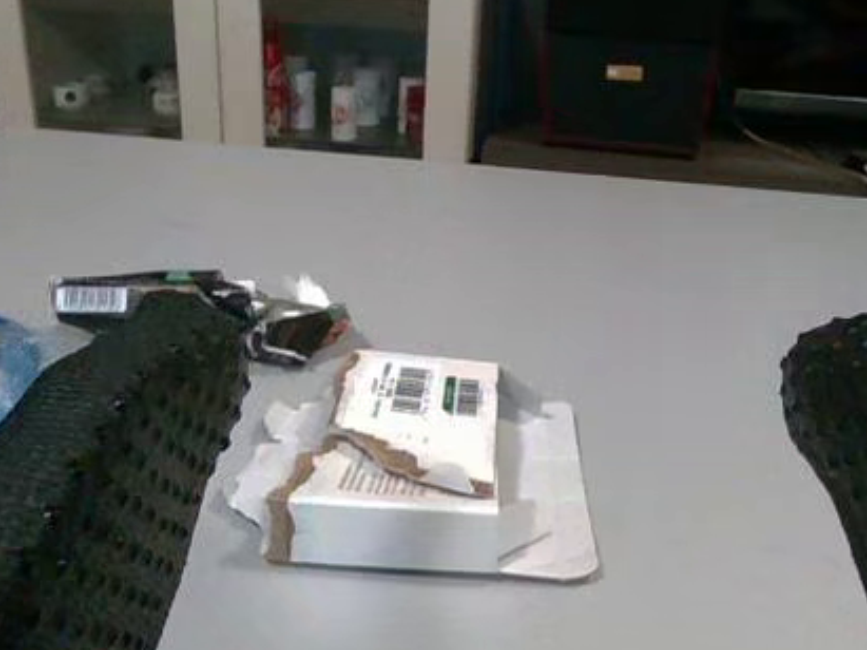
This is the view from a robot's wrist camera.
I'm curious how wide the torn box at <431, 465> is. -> About 4.6 in, judging by the image.
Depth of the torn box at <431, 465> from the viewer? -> That's 10.6 in.
